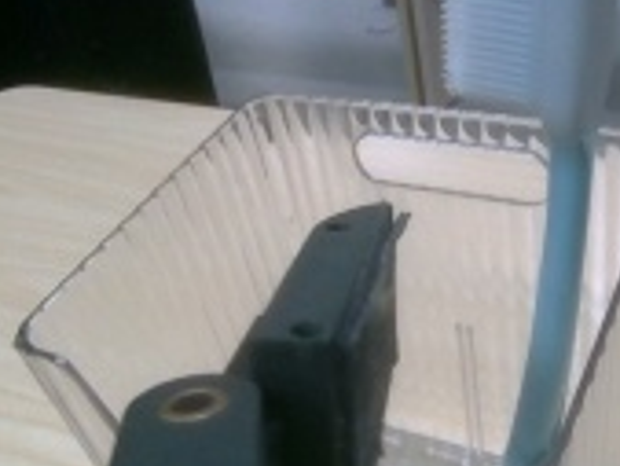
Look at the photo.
Is the surface at 82,379 more distant from the camera than 8.4 centimeters? Return a boolean.
Answer: true
Can you tell me which is farther away, the surface at 295,23 or the surface at 53,383?
Answer: the surface at 295,23
what's the real distance the surface at 82,379 to the surface at 53,144
No need to be exact.
Answer: 37 centimeters
Estimate the camera's range to the surface at 53,144. No need to be exact.
Answer: 50 centimeters
What's the camera depth reading for the surface at 581,20? No need to be exact.
Answer: 8 centimeters
Distance, the surface at 221,438 to the surface at 295,23? No need to be exact.
Answer: 269 centimeters
Estimate how far from the lens the surface at 221,438 is. No need to be exact.
Answer: 7 centimeters
